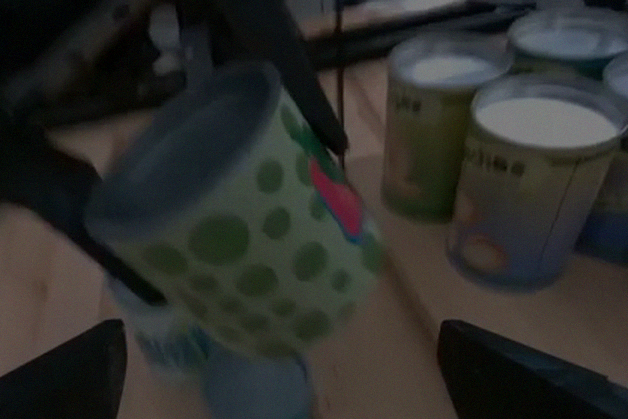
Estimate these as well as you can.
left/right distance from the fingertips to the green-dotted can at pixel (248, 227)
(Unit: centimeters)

left: 1.0

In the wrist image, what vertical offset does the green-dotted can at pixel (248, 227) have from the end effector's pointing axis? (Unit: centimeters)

up: 2.3

